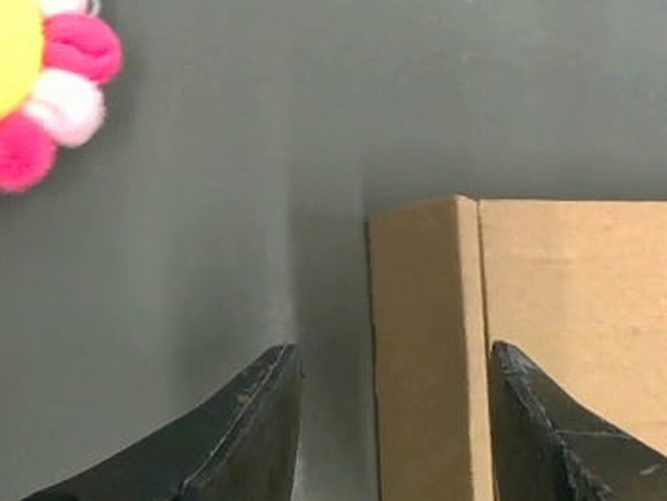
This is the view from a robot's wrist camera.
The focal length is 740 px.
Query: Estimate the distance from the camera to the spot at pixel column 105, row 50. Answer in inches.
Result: 6.5 inches.
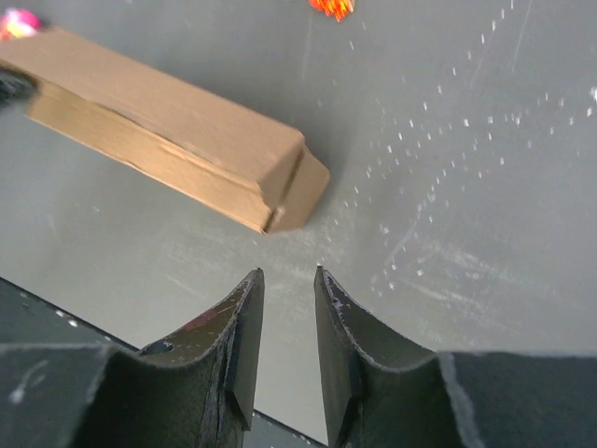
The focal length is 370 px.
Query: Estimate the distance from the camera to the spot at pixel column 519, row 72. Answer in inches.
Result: 9.8 inches.
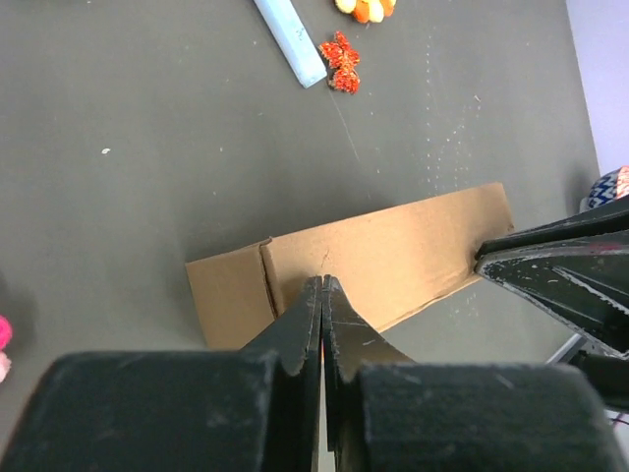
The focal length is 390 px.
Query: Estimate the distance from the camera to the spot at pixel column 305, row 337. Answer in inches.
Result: 3.4 inches.
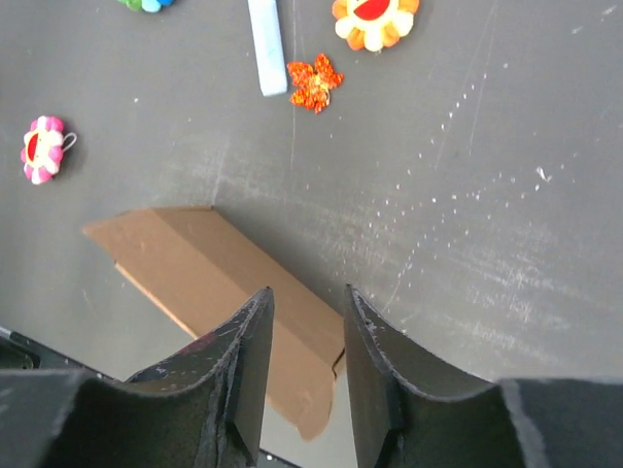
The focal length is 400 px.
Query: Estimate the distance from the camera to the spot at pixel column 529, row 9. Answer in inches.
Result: 11.8 inches.
